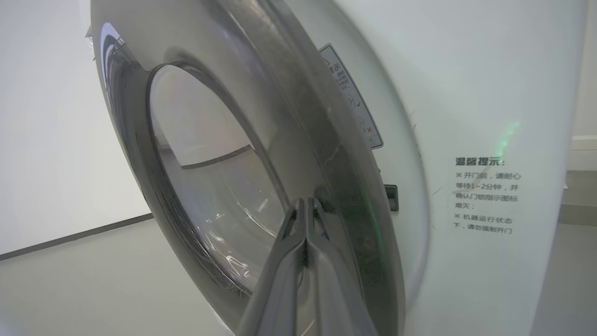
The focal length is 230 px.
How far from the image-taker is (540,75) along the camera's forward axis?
104 mm

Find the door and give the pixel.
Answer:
[261, 117]

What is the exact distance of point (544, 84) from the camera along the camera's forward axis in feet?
0.340

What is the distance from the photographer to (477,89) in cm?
10.9
